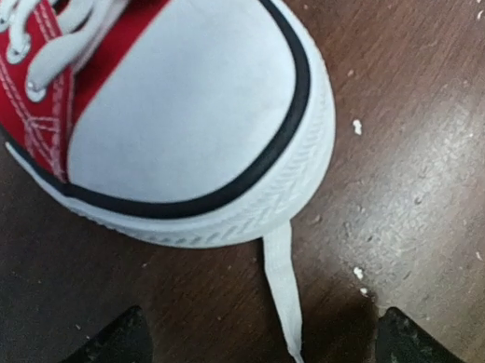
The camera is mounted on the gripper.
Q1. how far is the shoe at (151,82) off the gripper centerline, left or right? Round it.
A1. The side offset from the fingertips to the shoe at (151,82) works out to 1 inch to the left.

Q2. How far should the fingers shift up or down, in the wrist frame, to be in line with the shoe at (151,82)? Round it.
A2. Seen from the wrist camera, the shoe at (151,82) sits off the gripper axis vertically, at 3 inches up.

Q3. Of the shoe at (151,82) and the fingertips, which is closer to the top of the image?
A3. The shoe at (151,82) is closer to the top edge than the fingertips.

